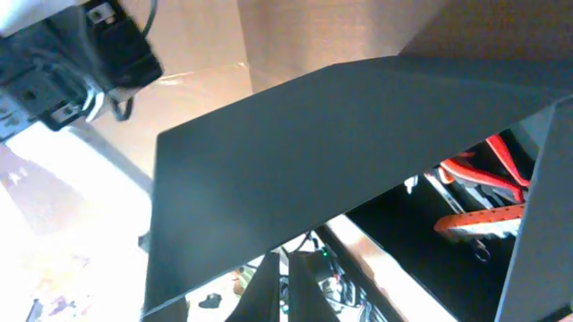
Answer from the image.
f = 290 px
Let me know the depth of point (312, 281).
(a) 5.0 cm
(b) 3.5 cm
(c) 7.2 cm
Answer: (c) 7.2 cm
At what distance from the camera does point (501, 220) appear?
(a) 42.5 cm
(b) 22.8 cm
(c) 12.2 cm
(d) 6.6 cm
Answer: (b) 22.8 cm
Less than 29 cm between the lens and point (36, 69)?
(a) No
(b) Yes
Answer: (b) Yes
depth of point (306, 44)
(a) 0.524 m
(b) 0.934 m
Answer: (a) 0.524 m
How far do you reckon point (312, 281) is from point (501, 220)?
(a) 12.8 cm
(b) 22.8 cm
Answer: (b) 22.8 cm
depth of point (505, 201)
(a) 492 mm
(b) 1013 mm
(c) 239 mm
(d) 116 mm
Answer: (c) 239 mm
